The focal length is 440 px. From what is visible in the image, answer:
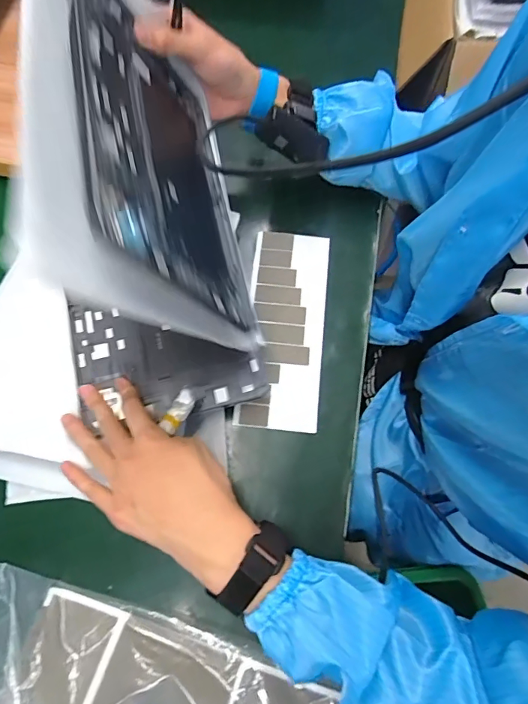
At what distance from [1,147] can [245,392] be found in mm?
402

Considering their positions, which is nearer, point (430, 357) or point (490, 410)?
point (490, 410)

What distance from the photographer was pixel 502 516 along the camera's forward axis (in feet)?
1.02

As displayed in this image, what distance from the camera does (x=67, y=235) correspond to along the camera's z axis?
0.23 m

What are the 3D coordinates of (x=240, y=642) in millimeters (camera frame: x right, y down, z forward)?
(-19, 238, 362)

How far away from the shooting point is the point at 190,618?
36.8 cm

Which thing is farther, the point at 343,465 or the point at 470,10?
the point at 470,10

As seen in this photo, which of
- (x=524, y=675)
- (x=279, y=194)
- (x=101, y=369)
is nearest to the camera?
(x=524, y=675)

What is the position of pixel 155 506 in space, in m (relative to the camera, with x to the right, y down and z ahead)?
(-0.077, 0.109, 0.313)

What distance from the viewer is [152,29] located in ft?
1.19

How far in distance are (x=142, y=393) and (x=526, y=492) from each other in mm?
315

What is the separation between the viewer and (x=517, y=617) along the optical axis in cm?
31.5

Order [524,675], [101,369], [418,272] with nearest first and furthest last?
1. [524,675]
2. [418,272]
3. [101,369]

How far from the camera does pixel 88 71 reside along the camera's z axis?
258 mm

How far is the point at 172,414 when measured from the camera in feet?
1.18

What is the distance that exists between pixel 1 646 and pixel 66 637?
0.05 meters

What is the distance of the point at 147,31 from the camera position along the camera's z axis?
358 mm

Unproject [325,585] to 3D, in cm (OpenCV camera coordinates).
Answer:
(4.1, 15.7, 29.8)

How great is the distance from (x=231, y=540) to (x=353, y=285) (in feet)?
0.95

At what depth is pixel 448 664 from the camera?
0.925 feet

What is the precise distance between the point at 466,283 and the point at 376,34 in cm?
54.6

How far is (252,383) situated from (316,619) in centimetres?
19.5

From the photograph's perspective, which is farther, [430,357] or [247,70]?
[430,357]
